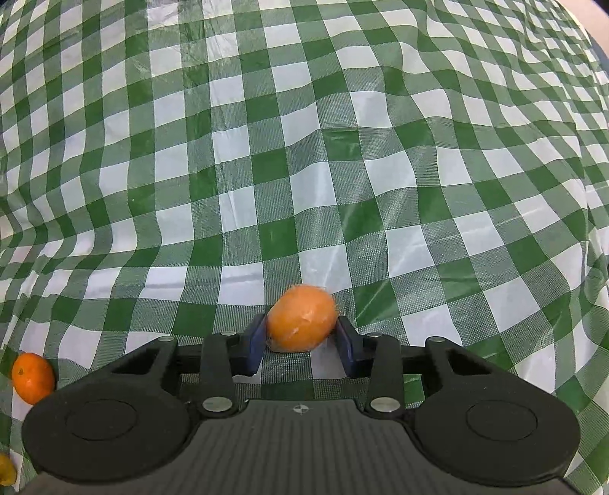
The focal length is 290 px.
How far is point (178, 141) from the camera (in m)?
0.22
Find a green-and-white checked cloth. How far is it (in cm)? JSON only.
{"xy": [305, 152], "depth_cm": 20.4}
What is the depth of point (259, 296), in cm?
18.8
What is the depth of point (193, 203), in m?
0.21
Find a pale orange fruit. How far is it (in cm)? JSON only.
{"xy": [302, 319], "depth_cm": 12.9}
